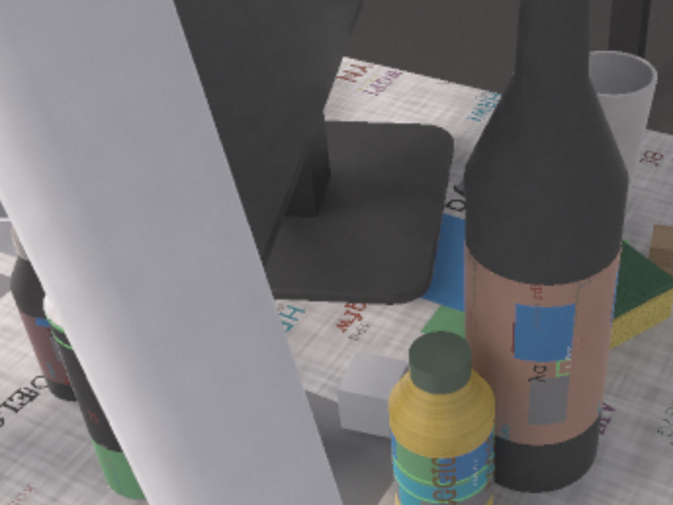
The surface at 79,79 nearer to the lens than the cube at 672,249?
yes

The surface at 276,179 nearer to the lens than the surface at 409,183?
yes

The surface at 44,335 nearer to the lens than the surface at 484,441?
no

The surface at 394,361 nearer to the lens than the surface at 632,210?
yes

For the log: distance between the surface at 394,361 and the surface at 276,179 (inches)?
The segment joining the surface at 394,361 and the surface at 276,179 has a length of 4.9 in.

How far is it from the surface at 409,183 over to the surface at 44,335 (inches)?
Measured point to point, the surface at 409,183 and the surface at 44,335 are 11.7 in apart.

